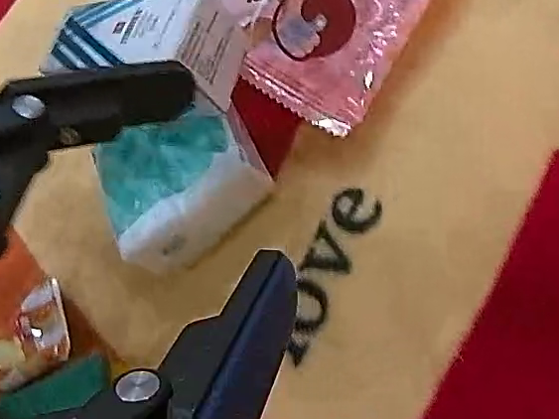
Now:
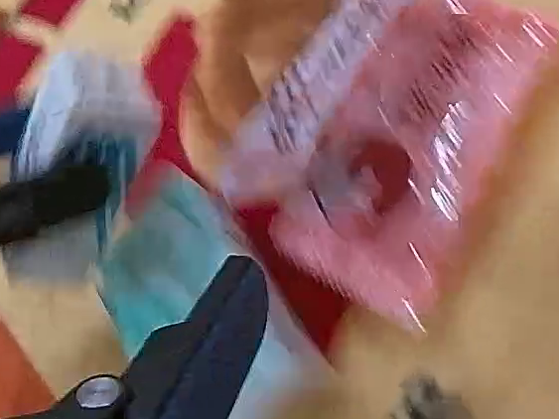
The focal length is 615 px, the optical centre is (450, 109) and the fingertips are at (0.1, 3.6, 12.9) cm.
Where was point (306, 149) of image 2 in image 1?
[272, 1]
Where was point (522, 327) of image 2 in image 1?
[433, 142]
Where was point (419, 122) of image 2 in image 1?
out of view
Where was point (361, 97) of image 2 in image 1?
out of view
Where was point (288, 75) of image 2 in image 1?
out of view
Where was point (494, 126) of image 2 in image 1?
out of view
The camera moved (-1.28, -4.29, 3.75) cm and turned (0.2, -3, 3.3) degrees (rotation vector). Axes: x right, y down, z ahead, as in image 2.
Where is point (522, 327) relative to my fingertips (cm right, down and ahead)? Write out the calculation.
Match in image 1: (433, 142)
Lens distortion: noticeable, but triangulation still works here
Corrected for the turn = (433, 142) rotated by (-0.2, 3, -3.3) degrees = (467, 144)
Disparity in y = 144 - 327 = -183 px
Pixels from centre = 144 - 109 = 35 px
Depth = (focal length * move down - pixels from centre * move ahead) / disparity = (615 * (-4.29) - 35 * 3.75) / (-183) = (-2638.35 - 131.25) / (-183) = -2769.6 / (-183) = 15.1 cm
Right of the camera: about 1.9 cm
Down from the camera: about 5.6 cm
Offset = (right, down, depth) - fingertips = (1.9, 5.6, 15.1) - (0.1, 3.6, 12.9) = (1.8, 2.0, 2.2) cm
If I closed now, would that point be between the fingertips? no
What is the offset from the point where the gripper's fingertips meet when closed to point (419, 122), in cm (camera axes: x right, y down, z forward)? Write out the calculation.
Match in image 1: out of view, so can't triangulate
Depth: about 16.3 cm
Right of the camera = (x - centre x) * depth / focal length = (419 - 450) * 16.3 / 615 = -0.8 cm
Down from the camera = (y - centre y) * depth / focal length = (122 - 109) * 16.3 / 615 = 0.3 cm
Offset = (right, down, depth) - fingertips = (-0.8, 0.3, 16.3) - (0.1, 3.6, 12.9) = (-0.9, -3.3, 3.4) cm
If I closed now, would that point be between the fingertips? no
